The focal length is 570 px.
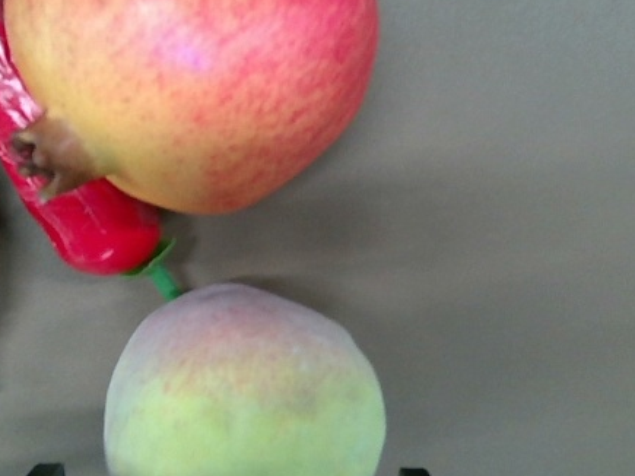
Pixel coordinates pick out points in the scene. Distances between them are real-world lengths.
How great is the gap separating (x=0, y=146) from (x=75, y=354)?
7.5 centimetres

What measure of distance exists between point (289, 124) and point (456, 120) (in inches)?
3.49

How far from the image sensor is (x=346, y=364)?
14.2 centimetres

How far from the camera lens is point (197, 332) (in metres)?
0.137

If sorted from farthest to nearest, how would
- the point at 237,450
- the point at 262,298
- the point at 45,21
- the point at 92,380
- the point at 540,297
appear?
the point at 540,297 → the point at 92,380 → the point at 262,298 → the point at 237,450 → the point at 45,21

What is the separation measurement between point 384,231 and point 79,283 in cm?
10.2

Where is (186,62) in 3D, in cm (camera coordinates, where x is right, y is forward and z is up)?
(-2.4, 10.2, 3.2)

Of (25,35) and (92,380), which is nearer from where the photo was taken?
(25,35)

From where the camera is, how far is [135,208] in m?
0.157

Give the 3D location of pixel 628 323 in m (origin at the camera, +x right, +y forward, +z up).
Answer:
(0.116, 0.218, -0.032)

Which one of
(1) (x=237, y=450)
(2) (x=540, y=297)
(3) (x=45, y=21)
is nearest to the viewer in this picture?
(3) (x=45, y=21)

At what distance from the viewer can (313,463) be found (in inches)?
5.02

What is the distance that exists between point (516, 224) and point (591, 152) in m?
0.034

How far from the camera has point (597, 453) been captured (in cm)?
23.0

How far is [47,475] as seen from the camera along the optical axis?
0.131 m

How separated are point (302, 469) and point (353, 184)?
3.68 inches

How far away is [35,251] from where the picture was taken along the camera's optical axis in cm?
17.3

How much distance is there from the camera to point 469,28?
182mm

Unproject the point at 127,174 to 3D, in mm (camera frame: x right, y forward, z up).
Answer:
(-40, 118, 13)

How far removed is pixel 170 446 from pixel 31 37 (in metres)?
0.089

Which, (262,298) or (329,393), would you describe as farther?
(262,298)

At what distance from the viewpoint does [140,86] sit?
0.340 feet
